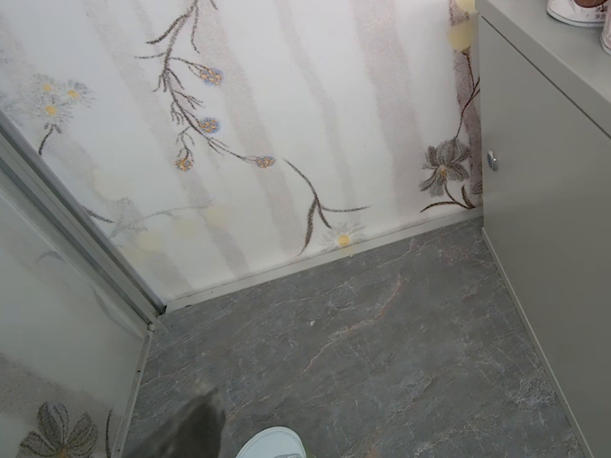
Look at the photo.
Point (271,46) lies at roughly 49.7 cm from the camera.
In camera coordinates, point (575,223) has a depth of 27.1 cm.
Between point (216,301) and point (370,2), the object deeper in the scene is point (216,301).
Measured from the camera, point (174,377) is 61.6 cm away.
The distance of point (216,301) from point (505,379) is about 43.2 cm.
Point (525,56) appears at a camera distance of 28.5 cm.
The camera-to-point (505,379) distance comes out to 44.6 cm.
